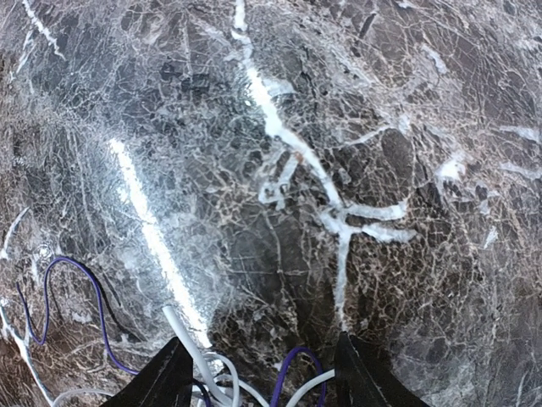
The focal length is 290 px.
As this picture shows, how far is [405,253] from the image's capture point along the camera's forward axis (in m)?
0.09

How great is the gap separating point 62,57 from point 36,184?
0.09 m

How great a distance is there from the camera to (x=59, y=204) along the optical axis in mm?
131

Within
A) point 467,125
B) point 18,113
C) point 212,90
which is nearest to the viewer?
point 467,125

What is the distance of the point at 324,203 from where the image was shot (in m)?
0.10

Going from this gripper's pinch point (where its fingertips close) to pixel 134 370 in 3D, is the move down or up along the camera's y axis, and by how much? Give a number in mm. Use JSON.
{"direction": "down", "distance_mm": 28}

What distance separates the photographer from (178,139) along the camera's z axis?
0.382ft

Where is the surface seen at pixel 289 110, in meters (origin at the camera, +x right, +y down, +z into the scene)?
(0.010, -0.036, 0.107)

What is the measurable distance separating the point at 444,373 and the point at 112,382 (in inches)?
6.09

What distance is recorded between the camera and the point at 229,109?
0.11 m

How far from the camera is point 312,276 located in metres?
0.10

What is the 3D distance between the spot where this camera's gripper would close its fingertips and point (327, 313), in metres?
0.03

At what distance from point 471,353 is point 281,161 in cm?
10.8

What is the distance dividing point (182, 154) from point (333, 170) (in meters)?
0.06

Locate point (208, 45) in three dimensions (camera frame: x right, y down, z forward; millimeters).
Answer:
(-25, -72, 117)

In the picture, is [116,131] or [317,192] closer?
[317,192]

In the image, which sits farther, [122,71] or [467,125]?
[122,71]

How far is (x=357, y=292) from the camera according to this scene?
97 mm

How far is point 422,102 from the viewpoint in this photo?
96 mm

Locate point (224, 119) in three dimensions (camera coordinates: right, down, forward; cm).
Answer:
(-1.5, -3.4, 11.2)

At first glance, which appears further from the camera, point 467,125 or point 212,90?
point 212,90

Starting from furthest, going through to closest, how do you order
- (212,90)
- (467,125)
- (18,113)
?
1. (18,113)
2. (212,90)
3. (467,125)

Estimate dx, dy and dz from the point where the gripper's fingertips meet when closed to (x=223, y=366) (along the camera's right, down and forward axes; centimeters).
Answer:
(-1.6, 1.4, 1.1)

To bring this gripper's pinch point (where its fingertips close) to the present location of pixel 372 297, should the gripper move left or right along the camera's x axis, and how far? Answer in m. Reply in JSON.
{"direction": "right", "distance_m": 0.039}

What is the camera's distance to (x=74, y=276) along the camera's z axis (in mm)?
125

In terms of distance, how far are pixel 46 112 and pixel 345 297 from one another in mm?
193

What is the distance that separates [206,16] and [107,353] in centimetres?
17.3
